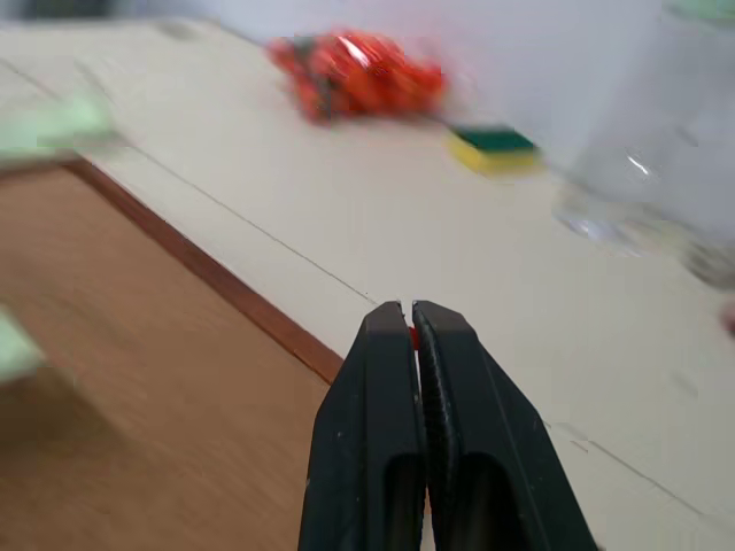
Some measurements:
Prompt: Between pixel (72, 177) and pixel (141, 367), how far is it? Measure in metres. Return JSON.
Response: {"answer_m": 0.214}

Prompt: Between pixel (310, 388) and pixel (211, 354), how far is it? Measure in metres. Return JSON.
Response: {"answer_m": 0.058}

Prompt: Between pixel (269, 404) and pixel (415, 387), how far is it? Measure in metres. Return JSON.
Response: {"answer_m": 0.178}

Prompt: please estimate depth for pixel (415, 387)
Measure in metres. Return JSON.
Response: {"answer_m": 0.067}

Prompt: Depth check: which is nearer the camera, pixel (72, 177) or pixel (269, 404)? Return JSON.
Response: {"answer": "pixel (269, 404)"}

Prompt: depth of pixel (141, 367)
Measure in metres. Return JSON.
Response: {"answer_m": 0.233}

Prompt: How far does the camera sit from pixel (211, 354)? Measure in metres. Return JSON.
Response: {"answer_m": 0.248}

